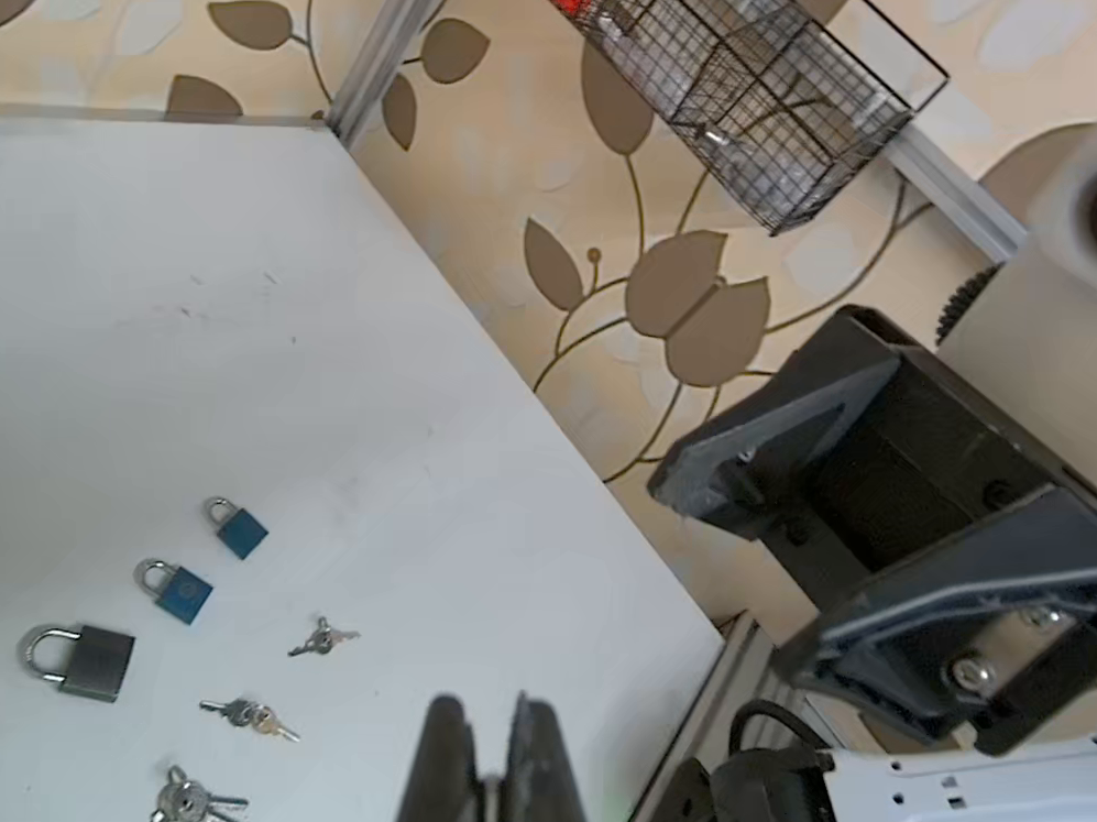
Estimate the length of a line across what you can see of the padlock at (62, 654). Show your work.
True size ≈ 5.4 cm
Opposite edges: (22, 644), (125, 670)
Apparent size = sqrt((125 - 22)^2 + (670 - 644)^2) = 106 px
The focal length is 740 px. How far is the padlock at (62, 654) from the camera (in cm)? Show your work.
Depth = focal length * true size / apparent size = 740 * 5.4 / 106 = 37.7 cm
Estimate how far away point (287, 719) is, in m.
0.438
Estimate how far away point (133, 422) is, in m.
0.502
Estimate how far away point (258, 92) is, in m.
0.839
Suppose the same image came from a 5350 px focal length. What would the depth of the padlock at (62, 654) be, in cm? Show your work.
Depth = focal length * true size / apparent size = 5350 * 5.4 / 106 = 272.5 cm
